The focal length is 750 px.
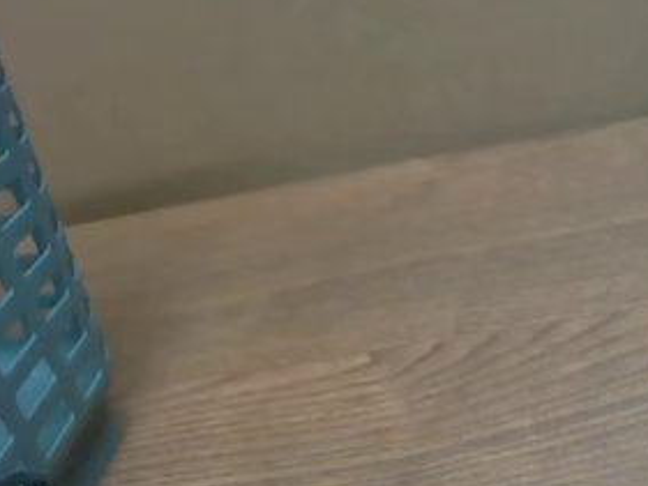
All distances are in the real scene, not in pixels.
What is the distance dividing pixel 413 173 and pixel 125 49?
0.836 feet

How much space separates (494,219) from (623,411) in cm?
20.2

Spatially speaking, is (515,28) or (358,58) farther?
(358,58)

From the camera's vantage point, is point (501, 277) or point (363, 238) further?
point (363, 238)

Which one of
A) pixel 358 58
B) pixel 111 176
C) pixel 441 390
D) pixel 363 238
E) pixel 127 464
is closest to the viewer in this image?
pixel 441 390

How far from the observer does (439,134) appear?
0.626 metres

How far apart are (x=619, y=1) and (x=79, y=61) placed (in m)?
0.436

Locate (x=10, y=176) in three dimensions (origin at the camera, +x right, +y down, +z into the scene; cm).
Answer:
(-12.5, -2.7, 33.2)

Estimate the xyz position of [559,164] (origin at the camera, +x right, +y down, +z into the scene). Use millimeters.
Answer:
(174, -58, 537)

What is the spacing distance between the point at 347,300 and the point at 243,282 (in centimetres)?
9.0

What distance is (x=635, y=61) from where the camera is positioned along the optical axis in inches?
22.00

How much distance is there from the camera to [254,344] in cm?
45.2

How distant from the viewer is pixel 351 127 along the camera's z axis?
639 millimetres

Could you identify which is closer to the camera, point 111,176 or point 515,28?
point 515,28

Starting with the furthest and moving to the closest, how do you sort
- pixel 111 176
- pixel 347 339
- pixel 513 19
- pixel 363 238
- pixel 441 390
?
pixel 111 176, pixel 513 19, pixel 363 238, pixel 347 339, pixel 441 390

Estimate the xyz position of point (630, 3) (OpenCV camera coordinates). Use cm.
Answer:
(23.1, -18.3, 53.8)

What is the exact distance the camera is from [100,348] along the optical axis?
15.23 inches

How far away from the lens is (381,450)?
34.3 cm

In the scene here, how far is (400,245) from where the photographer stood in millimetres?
503

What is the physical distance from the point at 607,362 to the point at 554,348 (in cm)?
2.9

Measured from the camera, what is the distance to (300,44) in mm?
612

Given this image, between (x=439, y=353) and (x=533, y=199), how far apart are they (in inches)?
6.56

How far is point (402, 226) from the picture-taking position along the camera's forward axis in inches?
20.66
